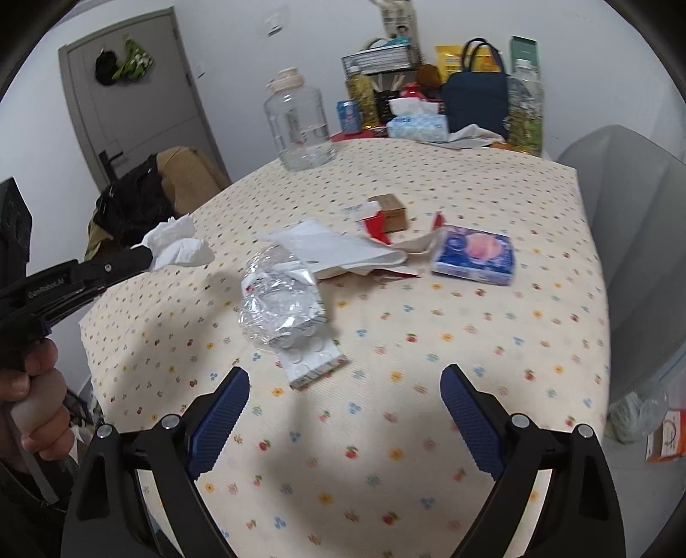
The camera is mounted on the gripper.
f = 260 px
**Guess how far the flower-dotted cloth at pixel (428, 365) is from the lens. Use cm. Leave out the unit.**
16.3

**How far does the blue tissue pack at pixel (473, 256) lie from the point of view of this shot in cm? Leave out the unit.**
19.7

**Judging from the image, how far is the point at (224, 344) from the flower-dotted cloth at pixel (428, 365) in cm? Leave out the unit.**
16.6

**Out of the flat white blister pack at pixel (312, 363) and the tissue box at pixel (418, 125), which is closer in?**
flat white blister pack

**What's the camera depth reading for the small brown box at pixel (388, 210) in cm? Leave out the unit.**
25.5

**How distant is the small brown box at pixel (388, 210) from the flat white blister pack at pixel (312, 363) in cm? Leave out the unit.**
16.7

**which of the point at (491, 375) and the navy bag at pixel (476, 101) does the camera see from farther away**
navy bag at pixel (476, 101)

**Can you tell if the point at (172, 373) is more than 30 cm away from the camera?**
nope

